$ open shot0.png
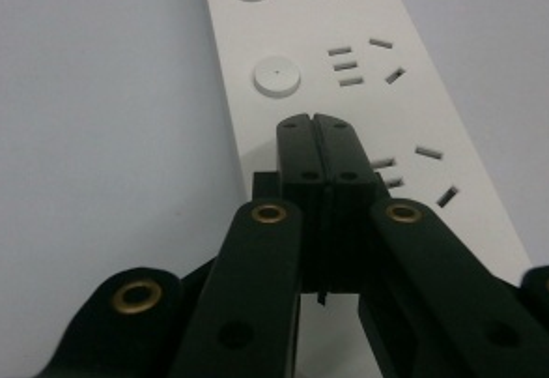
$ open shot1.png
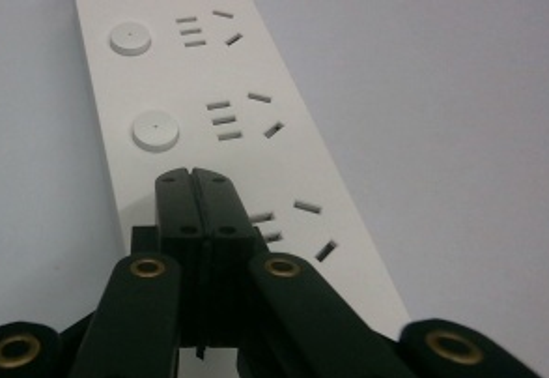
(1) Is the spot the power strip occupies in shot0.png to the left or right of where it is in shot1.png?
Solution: right
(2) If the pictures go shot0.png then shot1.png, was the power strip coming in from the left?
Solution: no
